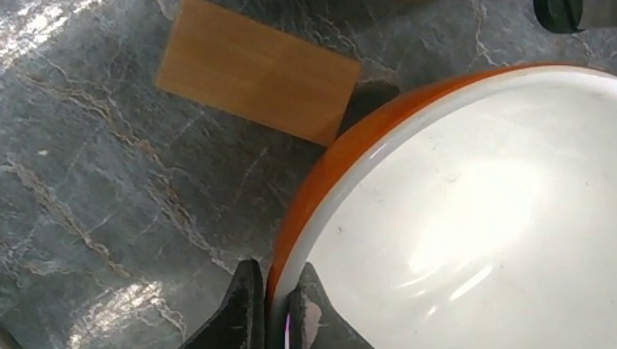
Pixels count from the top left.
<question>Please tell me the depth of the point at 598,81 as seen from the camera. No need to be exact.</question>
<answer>approximately 13 cm</answer>
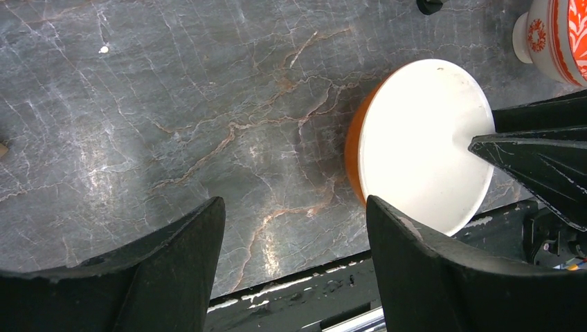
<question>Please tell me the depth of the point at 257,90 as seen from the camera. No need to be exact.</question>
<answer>approximately 20 cm</answer>
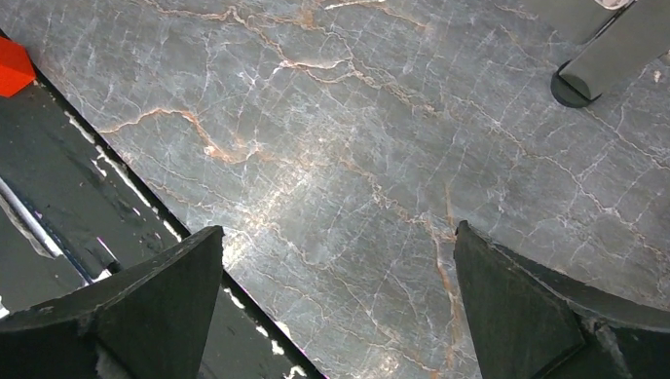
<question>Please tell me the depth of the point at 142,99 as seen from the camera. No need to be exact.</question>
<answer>approximately 26 cm</answer>
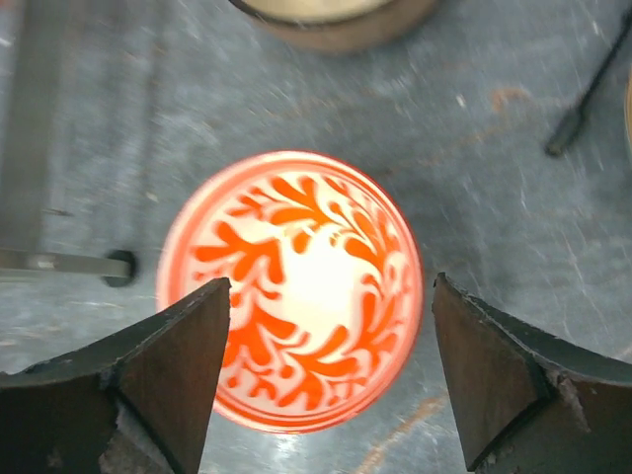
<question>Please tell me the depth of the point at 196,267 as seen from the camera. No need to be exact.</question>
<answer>approximately 20 cm</answer>
